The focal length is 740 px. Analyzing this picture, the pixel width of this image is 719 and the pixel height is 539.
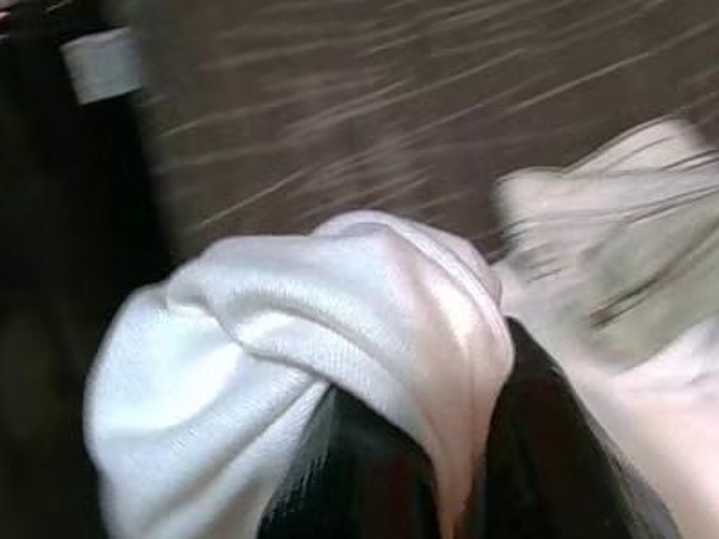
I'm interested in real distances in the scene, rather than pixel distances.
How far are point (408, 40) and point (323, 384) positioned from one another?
1.101 ft

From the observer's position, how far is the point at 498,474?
0.066 m

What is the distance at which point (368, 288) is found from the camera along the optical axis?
0.081 m

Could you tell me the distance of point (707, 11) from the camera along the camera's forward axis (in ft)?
1.370

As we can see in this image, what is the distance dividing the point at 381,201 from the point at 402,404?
1.067ft

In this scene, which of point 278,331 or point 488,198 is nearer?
point 278,331

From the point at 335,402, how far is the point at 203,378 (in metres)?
0.024

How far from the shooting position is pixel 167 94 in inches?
13.94

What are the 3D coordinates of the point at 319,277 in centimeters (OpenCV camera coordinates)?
(-0.5, 0.1, 8.4)

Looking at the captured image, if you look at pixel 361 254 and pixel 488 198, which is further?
pixel 488 198

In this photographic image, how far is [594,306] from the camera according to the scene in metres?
0.323

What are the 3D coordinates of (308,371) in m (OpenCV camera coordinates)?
(-0.006, 0.011, 0.079)

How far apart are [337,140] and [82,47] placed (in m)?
0.308

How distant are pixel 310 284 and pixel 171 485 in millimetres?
32

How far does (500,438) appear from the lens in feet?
0.226

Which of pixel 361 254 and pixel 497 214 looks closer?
pixel 361 254

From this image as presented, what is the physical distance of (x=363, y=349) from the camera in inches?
2.97

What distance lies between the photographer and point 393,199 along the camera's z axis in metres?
0.394

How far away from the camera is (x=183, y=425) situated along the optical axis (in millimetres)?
90

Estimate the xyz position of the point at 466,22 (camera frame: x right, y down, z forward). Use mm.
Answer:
(57, -131, 393)

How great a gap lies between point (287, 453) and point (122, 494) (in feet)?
0.090
